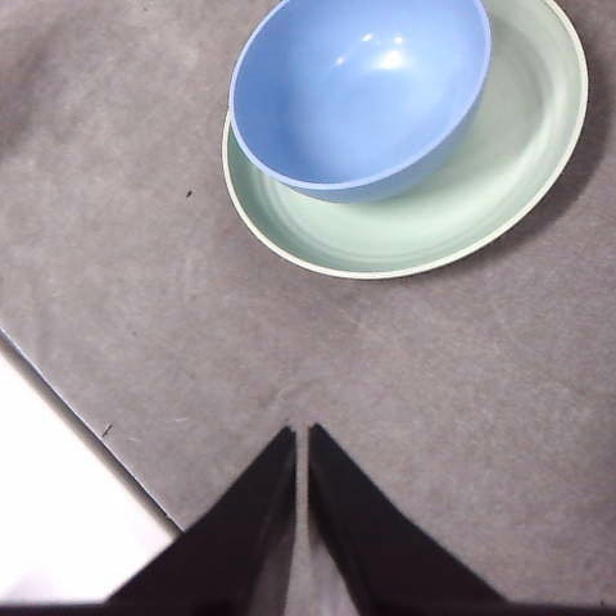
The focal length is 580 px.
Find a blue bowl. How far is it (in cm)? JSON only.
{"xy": [356, 93], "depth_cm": 35.5}
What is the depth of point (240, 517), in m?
0.084
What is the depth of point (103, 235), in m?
0.401
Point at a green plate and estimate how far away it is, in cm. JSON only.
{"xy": [515, 150], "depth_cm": 30.7}
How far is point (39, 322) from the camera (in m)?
0.396
